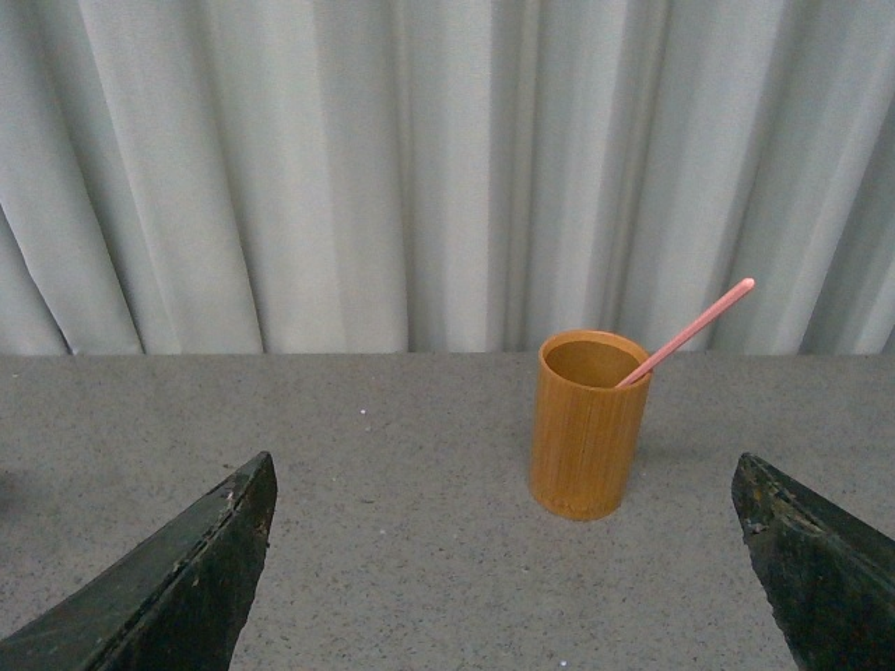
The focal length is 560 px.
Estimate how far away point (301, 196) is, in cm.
56.0
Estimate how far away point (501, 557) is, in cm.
40.9
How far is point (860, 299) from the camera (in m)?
0.634
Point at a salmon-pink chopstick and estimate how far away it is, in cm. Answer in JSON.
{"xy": [747, 285], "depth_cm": 32.6}
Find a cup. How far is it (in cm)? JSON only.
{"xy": [585, 418], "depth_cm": 38.6}
